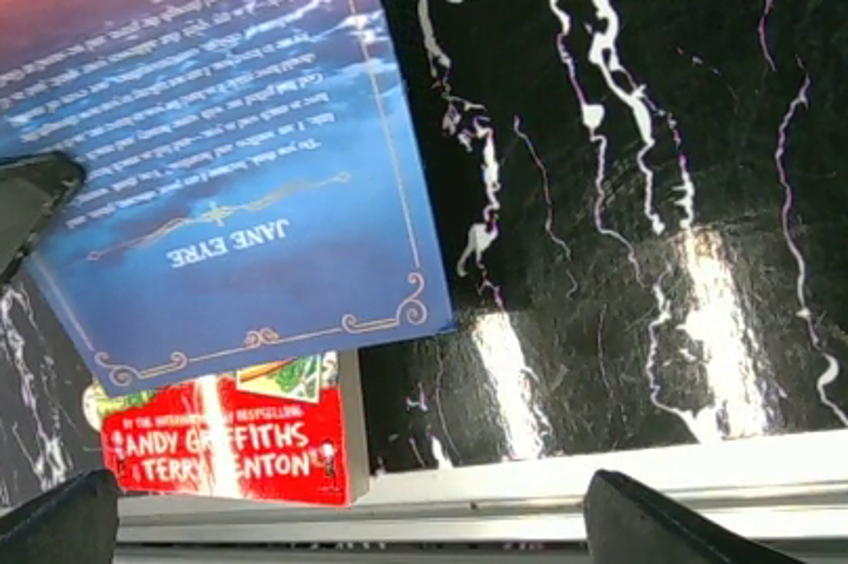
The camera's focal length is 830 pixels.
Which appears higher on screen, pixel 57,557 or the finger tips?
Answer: the finger tips
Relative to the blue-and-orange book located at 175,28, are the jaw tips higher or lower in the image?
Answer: lower
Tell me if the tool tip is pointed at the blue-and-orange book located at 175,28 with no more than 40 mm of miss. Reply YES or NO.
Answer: NO
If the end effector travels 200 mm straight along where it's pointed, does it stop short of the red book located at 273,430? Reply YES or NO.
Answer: NO
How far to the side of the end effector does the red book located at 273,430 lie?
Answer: 32 mm left
